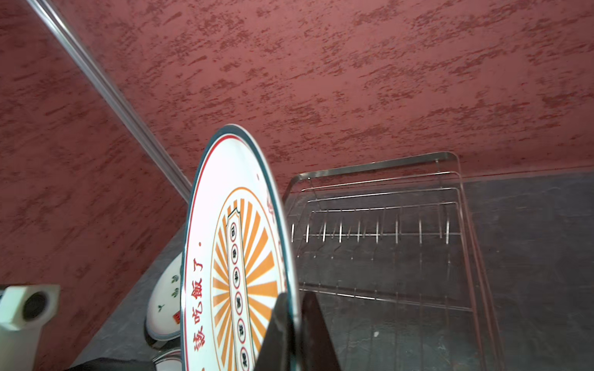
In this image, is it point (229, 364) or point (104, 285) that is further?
point (104, 285)

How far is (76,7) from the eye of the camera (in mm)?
579

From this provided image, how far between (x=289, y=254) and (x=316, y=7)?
0.434 m

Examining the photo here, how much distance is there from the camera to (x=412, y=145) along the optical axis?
1.692 feet

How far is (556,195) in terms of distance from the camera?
1.326 ft

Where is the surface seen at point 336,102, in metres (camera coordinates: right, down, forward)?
(0.079, -0.156, 0.507)

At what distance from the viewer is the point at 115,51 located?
62.8cm

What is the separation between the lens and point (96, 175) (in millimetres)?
701

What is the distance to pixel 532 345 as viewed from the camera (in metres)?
0.304

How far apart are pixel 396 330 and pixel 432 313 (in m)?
0.053

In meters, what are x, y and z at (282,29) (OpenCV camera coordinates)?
(-0.026, -0.264, 0.446)

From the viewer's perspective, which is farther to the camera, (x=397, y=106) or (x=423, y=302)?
(x=397, y=106)

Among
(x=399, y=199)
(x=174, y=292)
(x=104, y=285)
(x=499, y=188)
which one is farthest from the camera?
(x=104, y=285)

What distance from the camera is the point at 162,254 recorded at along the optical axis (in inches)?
30.48

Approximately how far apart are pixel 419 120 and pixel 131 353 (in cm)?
71.7

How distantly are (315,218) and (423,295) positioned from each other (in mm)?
265

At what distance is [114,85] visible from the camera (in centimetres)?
71.5

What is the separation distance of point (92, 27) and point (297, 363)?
2.749 ft

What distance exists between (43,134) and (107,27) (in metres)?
0.288

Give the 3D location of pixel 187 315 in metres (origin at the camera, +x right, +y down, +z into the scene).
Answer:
(-0.088, 0.096, 0.214)

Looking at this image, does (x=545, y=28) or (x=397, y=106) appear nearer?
(x=545, y=28)

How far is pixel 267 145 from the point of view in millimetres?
656

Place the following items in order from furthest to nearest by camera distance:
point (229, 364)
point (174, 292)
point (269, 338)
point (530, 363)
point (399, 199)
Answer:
point (174, 292), point (399, 199), point (530, 363), point (229, 364), point (269, 338)
